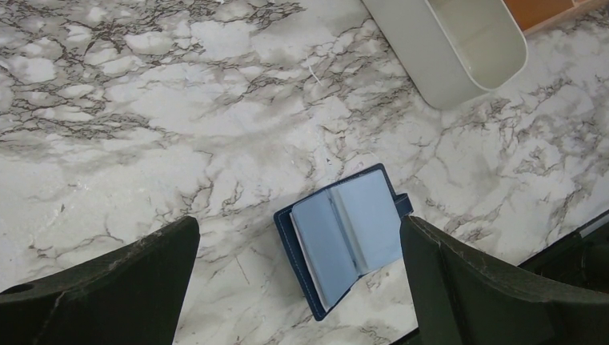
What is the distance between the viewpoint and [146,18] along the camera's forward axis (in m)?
0.33

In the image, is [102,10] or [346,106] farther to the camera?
[346,106]

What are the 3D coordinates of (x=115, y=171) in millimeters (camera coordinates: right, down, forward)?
(-162, -1, 303)

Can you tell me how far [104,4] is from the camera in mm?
320

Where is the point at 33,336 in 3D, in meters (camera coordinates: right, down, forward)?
(-0.048, 0.029, 0.062)

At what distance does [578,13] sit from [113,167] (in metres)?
0.63

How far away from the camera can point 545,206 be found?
1.527ft

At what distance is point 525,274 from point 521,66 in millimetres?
373

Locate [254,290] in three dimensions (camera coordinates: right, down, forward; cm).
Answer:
(-4.7, 11.1, 32.7)

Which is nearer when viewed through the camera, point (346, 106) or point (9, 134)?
point (9, 134)

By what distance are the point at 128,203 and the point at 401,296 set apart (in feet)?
0.95

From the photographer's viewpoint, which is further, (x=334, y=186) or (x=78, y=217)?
(x=334, y=186)

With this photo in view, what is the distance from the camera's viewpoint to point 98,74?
310mm

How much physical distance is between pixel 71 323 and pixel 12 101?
30.0 centimetres

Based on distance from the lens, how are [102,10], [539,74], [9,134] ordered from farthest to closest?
[539,74], [102,10], [9,134]

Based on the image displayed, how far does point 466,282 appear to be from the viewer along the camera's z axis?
0.09 m

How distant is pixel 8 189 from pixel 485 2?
496 millimetres

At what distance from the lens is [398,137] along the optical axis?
15.78 inches

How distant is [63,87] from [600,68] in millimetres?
738

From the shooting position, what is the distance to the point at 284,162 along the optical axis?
353 millimetres

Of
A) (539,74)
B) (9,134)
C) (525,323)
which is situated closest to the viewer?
(525,323)

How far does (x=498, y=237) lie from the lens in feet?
1.41

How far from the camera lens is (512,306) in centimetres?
6.6
